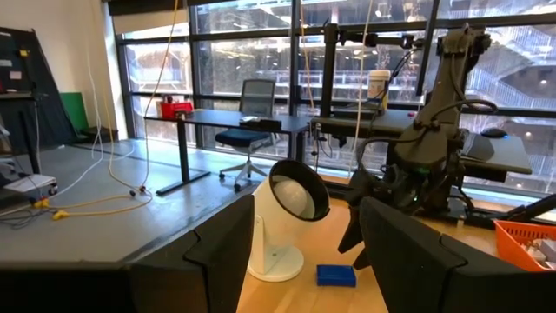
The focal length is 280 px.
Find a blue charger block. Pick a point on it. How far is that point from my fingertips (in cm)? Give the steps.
Where the fingertips would meet: at (306, 208), depth ≈ 11.0 cm
Blue charger block: at (334, 275), depth ≈ 45.6 cm
Forward = object depth − fingertip depth = 45.6 − 11.0 = 34.6 cm
Right of the fingertips ≈ 7.8 cm
Down from the fingertips ≈ 16.9 cm
Total distance = √(forward² + right² + down²) = √(34.6² + 7.8² + 16.9²) = 39.3 cm
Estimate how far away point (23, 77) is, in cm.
244.9
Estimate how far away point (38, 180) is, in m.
2.697
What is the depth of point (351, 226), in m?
0.470
